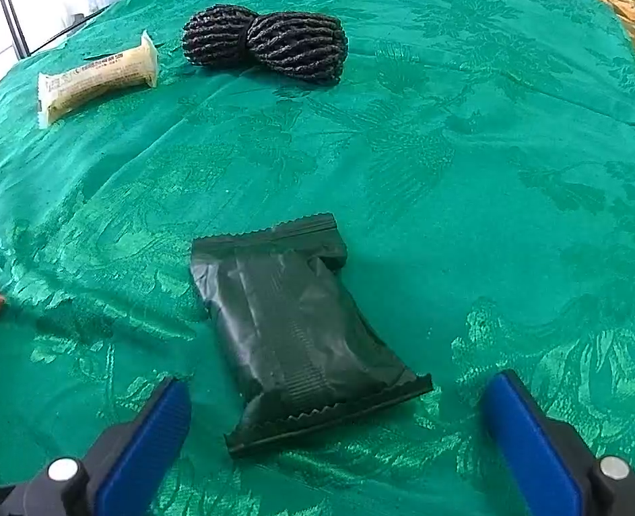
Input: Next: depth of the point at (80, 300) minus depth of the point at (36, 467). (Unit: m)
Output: 0.042
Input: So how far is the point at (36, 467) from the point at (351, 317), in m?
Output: 0.111
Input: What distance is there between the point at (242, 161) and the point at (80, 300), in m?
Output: 0.095
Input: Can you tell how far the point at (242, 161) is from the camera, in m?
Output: 0.187
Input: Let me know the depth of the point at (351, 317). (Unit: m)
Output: 0.111
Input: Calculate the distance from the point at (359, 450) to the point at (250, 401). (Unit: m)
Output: 0.031
